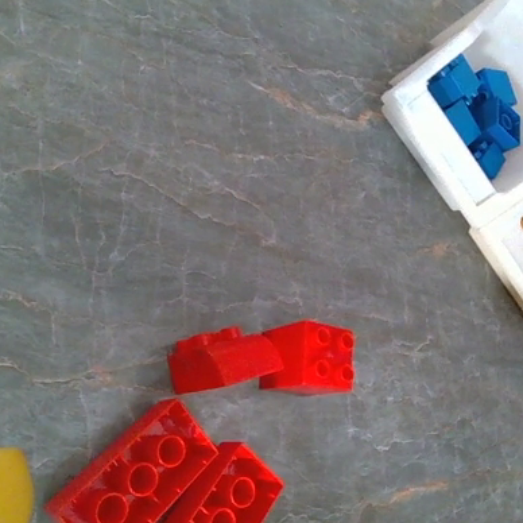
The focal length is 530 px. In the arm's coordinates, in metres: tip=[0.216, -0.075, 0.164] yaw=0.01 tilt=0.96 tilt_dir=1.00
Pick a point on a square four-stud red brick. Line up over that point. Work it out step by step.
Square four-stud red brick: at (313, 356)
Spot straight below the gripper: (51, 457)
Error right in the picture ~ 0.106 m
Error up in the picture ~ 0.046 m
Picture right, in the arm's axes = (cos(yaw), sin(yaw)) = (cos(0.01), sin(0.01)) = (1.000, 0.010)
Picture up, in the arm's axes = (-sin(yaw), cos(yaw)) = (-0.010, 1.000)
Move = error right * picture right + error up * picture up = 0.106 * (1.000, 0.010) + 0.046 * (-0.010, 1.000) = (0.106, 0.047) m
Goal = tip + move = (0.216, -0.075) + (0.106, 0.047) = (0.322, -0.028) m
Length of the move = sqrt(0.106**2 + 0.047**2) = 0.116 m
Lined up already (within 0.02 m)? 0.116 >= 0.02, so no
